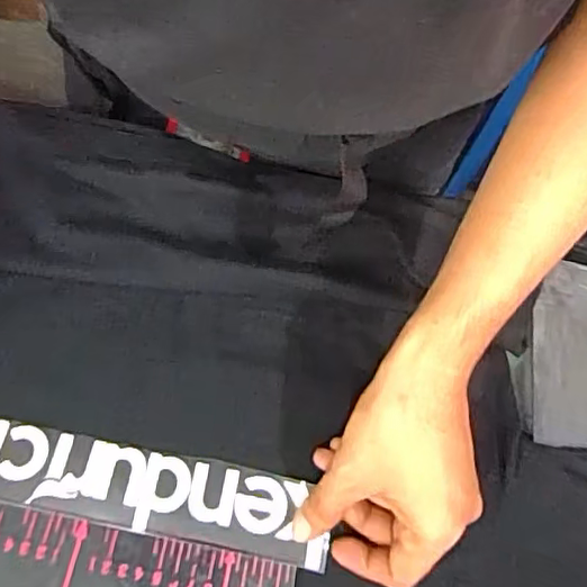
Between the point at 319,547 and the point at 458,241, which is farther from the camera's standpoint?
the point at 319,547

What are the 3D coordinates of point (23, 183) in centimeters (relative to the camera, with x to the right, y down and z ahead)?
(-20.7, -8.5, 46.4)

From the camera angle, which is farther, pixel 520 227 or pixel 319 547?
pixel 319 547

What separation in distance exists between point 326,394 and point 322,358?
24 millimetres

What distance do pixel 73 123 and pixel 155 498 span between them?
288 mm

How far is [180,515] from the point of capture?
40.6 cm

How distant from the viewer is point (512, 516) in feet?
1.42

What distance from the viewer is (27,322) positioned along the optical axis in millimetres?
434

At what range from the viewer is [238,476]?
41.9cm

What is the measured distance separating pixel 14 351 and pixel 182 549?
169 millimetres

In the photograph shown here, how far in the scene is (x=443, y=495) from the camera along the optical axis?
0.35 m

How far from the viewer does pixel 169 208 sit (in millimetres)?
472

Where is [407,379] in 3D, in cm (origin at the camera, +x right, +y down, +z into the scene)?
(6.0, 4.4, 35.0)

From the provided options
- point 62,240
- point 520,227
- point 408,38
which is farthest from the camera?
point 62,240

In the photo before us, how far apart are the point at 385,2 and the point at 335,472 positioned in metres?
0.26

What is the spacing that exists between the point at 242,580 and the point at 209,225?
233 millimetres

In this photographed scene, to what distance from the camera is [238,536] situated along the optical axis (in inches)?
16.02

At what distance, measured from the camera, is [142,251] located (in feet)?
1.50

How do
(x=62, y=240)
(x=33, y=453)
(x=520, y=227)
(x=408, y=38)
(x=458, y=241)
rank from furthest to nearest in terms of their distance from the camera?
(x=62, y=240) → (x=33, y=453) → (x=458, y=241) → (x=520, y=227) → (x=408, y=38)

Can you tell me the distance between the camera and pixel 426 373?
1.133 ft

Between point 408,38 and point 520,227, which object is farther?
point 520,227

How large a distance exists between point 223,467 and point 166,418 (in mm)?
48

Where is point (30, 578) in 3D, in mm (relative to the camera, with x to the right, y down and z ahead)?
(-152, 161, 382)
